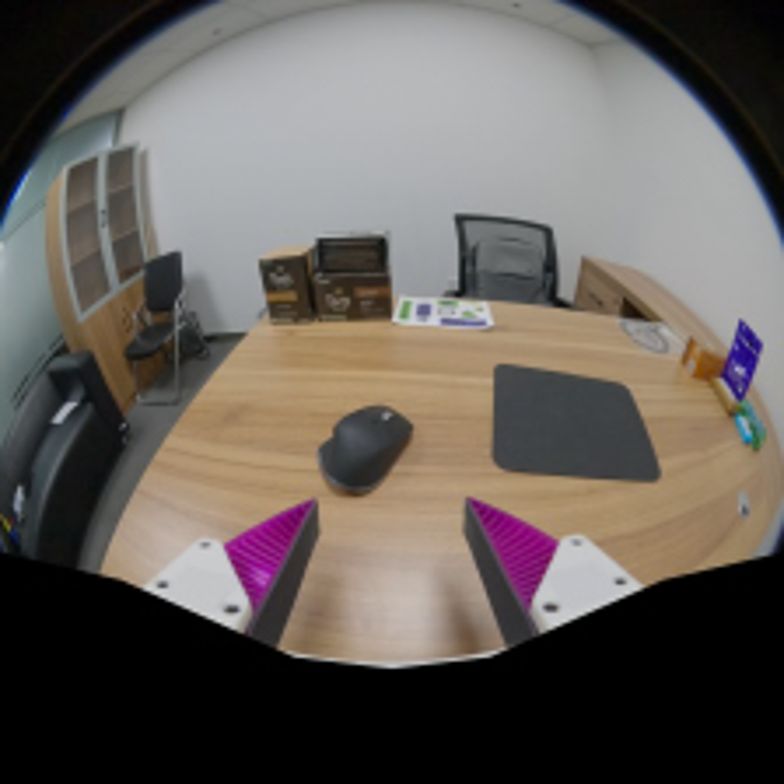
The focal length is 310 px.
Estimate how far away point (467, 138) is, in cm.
116.6
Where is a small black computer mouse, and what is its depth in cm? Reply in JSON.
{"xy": [362, 446], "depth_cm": 29.5}
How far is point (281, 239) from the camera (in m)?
1.62
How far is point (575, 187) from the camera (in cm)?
121.7
